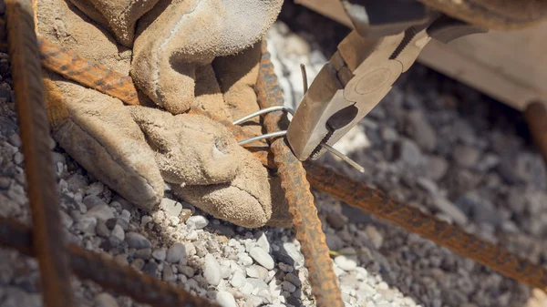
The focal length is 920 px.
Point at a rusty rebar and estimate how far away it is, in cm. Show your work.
Pixel: (87, 72)
Opposite edges: (39, 46), (138, 97)
Span in the image = sqrt((138 - 39)^2 + (97 - 46)^2) = 111 px
Physical span ≈ 4.6 cm
Distance = focal length * physical span / span in the image = 920 * 4.6 / 111 = 38.1 cm
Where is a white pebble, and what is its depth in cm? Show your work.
Pixel: (211, 271)
Opposite edges: (209, 254), (214, 285)
Span in the image = sqrt((214 - 209)^2 + (285 - 254)^2) = 31 px
Physical span ≈ 1.4 cm
Distance = focal length * physical span / span in the image = 920 * 1.4 / 31 = 41.5 cm
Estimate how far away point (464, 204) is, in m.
0.60
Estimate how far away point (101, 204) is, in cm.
38.9
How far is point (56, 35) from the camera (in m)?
0.39
